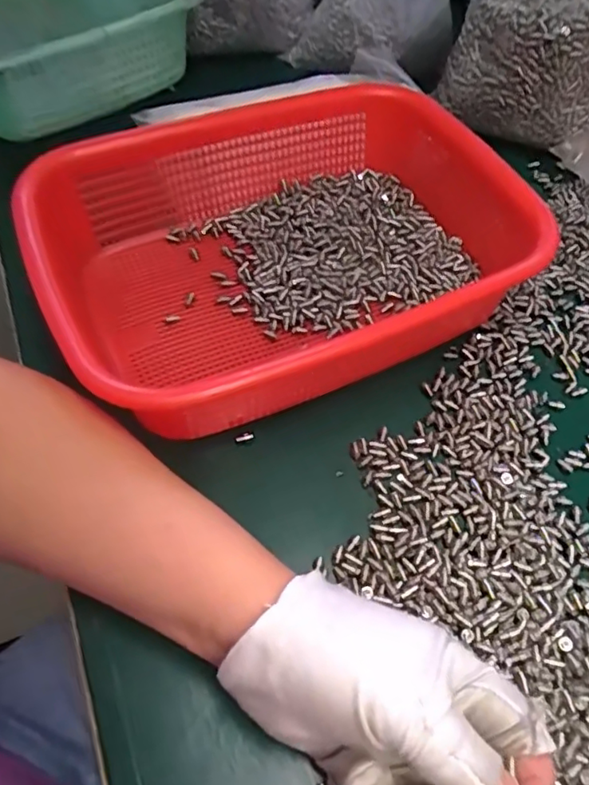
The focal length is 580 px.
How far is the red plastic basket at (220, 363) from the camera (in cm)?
37.6
